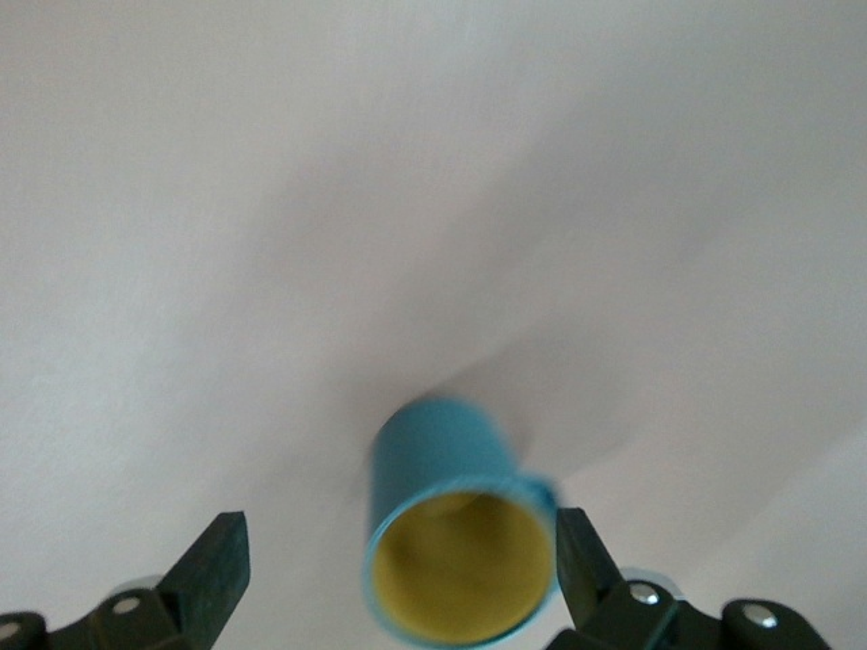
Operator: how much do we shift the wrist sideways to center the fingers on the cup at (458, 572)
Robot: Right: 2.3 cm
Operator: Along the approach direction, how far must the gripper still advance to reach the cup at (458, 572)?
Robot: 8.8 cm
